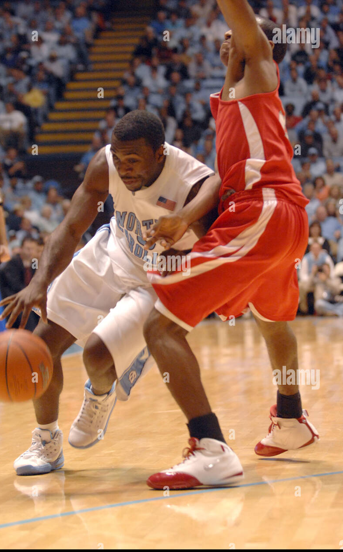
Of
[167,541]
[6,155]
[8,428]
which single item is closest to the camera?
[167,541]

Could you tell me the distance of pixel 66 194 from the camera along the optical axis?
12107mm

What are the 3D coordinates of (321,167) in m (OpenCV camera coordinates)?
(2.47, -1.79, 12.03)

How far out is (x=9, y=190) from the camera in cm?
1218

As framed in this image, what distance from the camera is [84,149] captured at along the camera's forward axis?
13.5 meters

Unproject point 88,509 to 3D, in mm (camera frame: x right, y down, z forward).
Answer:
(-299, 841, 2602)

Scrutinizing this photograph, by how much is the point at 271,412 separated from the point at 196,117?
10157 mm

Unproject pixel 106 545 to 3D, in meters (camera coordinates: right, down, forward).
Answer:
(-0.19, 0.81, 2.17)

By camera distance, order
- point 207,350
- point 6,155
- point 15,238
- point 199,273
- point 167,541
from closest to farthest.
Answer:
point 167,541 < point 199,273 < point 207,350 < point 15,238 < point 6,155

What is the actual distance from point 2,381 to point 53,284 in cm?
63

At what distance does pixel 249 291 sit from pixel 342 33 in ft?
38.7

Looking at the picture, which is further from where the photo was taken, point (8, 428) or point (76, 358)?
point (76, 358)

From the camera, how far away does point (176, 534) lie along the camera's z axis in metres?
2.26

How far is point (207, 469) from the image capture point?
2787 mm

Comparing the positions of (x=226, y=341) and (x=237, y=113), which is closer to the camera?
(x=237, y=113)

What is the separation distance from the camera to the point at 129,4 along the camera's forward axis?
55.4 feet

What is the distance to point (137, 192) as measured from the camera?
3172mm

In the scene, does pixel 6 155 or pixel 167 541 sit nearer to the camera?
pixel 167 541

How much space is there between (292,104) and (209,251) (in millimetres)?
10577

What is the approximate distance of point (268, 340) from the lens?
11.1 ft

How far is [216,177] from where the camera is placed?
121 inches

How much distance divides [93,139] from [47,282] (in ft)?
34.1

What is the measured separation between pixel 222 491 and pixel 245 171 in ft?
4.13
